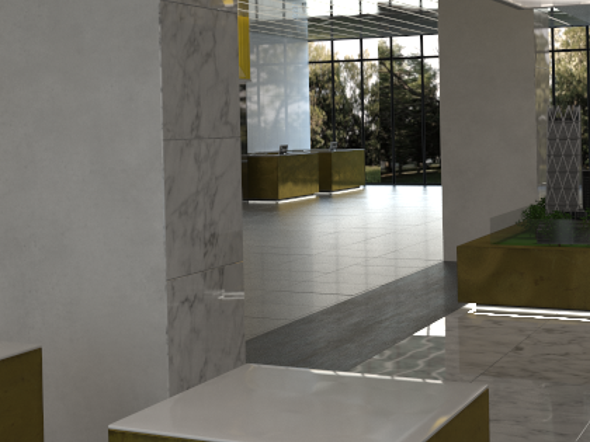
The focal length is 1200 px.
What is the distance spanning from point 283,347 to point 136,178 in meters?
5.33

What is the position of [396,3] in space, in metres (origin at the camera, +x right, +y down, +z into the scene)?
(2.87, -6.28, 35.08)

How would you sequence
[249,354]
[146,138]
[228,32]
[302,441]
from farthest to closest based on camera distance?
[249,354]
[228,32]
[146,138]
[302,441]

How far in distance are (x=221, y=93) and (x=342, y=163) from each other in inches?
1385

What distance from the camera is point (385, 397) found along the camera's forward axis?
5882 mm

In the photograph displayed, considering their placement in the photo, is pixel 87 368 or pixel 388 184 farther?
pixel 388 184

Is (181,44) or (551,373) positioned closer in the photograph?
(181,44)

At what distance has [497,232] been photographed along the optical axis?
16392 mm

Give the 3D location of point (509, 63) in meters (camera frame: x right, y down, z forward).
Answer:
(3.60, -2.73, 21.36)

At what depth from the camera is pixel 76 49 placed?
868 centimetres

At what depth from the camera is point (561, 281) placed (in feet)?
51.9

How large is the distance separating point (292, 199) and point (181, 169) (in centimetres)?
3118

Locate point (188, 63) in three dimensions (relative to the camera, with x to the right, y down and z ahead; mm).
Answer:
(-787, -1167, 8850)

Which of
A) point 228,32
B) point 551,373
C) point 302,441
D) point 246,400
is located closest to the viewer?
point 302,441

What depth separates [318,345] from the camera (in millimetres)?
13641

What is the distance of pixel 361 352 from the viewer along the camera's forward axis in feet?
43.5

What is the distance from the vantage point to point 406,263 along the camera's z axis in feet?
71.1

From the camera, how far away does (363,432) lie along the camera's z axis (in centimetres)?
522

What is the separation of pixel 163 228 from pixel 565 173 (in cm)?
1050

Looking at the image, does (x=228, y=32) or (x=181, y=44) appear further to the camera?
(x=228, y=32)

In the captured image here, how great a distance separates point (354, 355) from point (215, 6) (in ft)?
16.6

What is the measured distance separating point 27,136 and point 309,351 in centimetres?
530

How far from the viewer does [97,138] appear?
28.5 ft
